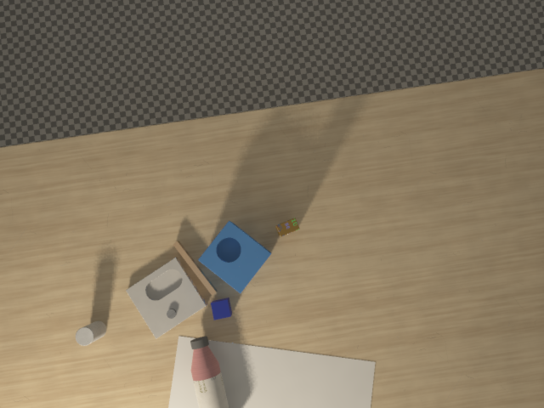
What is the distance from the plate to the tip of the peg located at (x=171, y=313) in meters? 0.007
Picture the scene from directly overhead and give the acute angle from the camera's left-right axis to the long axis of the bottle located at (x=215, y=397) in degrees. 77
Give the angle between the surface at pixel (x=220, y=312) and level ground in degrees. 0
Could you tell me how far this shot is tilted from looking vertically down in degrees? 5
